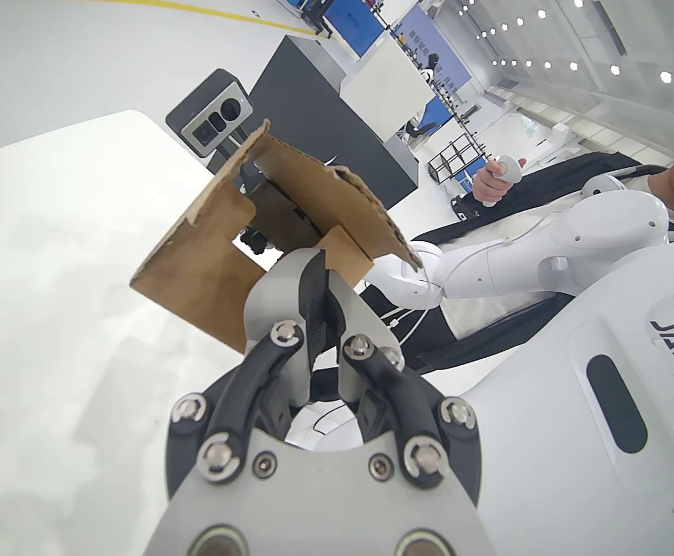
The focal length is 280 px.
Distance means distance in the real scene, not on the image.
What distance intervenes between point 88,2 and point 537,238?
281.3cm

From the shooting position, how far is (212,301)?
11.6 centimetres

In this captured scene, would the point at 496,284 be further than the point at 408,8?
No

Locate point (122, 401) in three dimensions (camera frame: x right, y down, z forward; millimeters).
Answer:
(-295, 171, 351)

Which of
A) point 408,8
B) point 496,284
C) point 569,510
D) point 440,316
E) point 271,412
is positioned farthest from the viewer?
point 408,8

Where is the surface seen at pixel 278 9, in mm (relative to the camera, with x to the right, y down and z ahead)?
(-980, -4532, 4273)

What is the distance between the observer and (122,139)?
52.7 cm

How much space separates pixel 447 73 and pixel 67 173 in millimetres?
7455

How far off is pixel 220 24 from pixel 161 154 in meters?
3.21

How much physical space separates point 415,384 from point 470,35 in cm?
857.5

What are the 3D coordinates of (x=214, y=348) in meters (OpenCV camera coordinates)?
(-0.218, 0.125, 0.473)

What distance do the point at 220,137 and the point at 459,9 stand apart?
847.3cm

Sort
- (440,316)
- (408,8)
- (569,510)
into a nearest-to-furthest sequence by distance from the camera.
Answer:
(569,510)
(440,316)
(408,8)

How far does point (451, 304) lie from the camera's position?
760 mm

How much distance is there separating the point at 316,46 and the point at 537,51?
721.8cm

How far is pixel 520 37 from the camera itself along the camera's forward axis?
219.48 inches

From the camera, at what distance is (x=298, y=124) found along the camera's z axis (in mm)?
1060

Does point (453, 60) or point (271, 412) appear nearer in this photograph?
point (271, 412)

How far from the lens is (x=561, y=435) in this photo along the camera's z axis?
201 millimetres

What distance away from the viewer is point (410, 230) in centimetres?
351.3

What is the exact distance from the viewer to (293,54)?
0.93 metres

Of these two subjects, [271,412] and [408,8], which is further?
[408,8]

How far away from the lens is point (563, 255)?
366 mm
